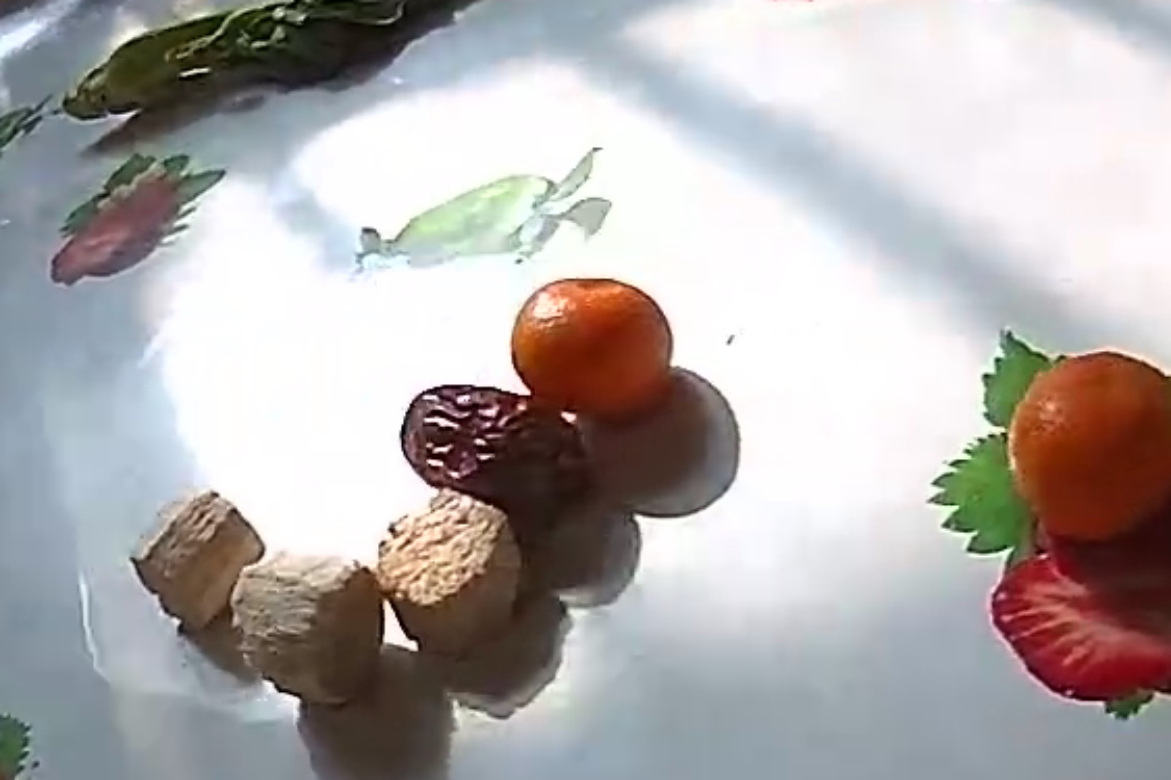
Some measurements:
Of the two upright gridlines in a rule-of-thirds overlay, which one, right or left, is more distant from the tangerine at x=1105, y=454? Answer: left
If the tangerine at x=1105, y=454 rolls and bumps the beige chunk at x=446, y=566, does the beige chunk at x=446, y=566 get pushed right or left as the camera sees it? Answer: left
